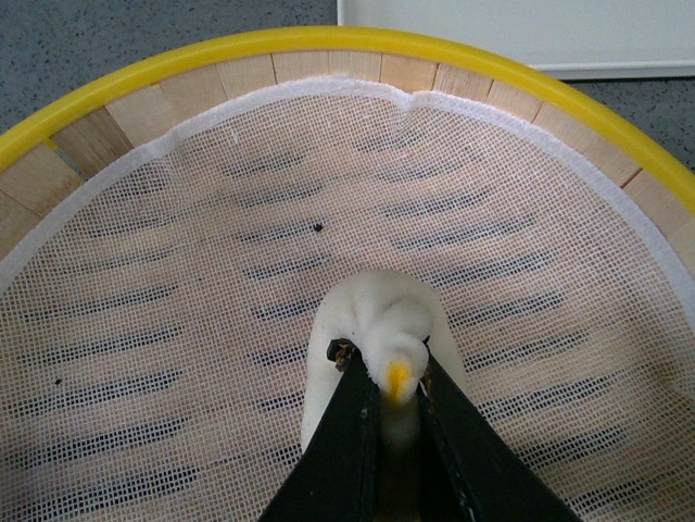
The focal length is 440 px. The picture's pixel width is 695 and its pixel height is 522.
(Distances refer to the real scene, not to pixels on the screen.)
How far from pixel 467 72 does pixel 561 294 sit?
0.07 metres

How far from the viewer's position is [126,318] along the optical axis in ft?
0.42

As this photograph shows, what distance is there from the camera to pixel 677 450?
0.11 metres

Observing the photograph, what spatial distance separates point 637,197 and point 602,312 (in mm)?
34

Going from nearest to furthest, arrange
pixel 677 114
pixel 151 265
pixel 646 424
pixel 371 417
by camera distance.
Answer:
pixel 371 417 < pixel 646 424 < pixel 151 265 < pixel 677 114

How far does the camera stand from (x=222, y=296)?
13.3cm

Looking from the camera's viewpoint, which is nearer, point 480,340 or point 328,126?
point 480,340

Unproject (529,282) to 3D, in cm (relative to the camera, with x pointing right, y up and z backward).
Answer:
(5.6, -0.5, -13.4)

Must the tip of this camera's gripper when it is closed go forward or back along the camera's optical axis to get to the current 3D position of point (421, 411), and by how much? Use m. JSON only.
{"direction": "back", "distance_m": 0.024}

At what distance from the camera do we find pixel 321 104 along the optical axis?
144 millimetres

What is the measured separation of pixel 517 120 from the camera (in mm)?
131

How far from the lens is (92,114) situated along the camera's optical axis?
0.398 feet

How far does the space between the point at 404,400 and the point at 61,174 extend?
0.385 ft

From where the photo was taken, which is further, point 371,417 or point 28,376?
point 28,376

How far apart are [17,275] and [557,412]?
0.512 ft

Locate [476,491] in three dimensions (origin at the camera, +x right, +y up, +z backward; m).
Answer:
(0.018, -0.031, -0.060)

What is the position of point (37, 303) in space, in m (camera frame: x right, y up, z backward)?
(-0.090, -0.011, -0.125)

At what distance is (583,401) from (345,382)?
3.11 inches

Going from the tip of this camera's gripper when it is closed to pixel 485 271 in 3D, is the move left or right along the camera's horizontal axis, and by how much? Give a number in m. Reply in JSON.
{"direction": "right", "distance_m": 0.035}

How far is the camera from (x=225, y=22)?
22.1cm

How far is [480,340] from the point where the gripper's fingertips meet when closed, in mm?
39

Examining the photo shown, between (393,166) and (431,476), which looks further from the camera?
(393,166)

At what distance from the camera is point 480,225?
14.1 cm

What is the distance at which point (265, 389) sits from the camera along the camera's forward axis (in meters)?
0.12

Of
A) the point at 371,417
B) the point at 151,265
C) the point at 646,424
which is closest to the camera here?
the point at 371,417

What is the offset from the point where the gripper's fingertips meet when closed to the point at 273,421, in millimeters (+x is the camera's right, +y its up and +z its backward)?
(-29, -20, -16)

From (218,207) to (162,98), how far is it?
0.119ft
